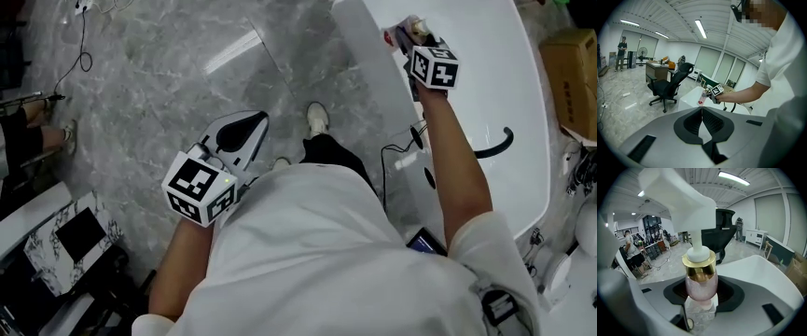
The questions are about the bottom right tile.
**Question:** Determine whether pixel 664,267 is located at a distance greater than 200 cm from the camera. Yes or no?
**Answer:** No.

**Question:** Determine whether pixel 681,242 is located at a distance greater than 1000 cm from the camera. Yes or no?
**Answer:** No.

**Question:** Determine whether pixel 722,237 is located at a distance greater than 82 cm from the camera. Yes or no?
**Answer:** No.

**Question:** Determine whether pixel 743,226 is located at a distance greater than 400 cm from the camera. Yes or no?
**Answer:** No.

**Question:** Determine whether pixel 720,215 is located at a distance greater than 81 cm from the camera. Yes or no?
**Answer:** No.

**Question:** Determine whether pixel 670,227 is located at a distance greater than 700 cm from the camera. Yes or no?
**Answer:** No.

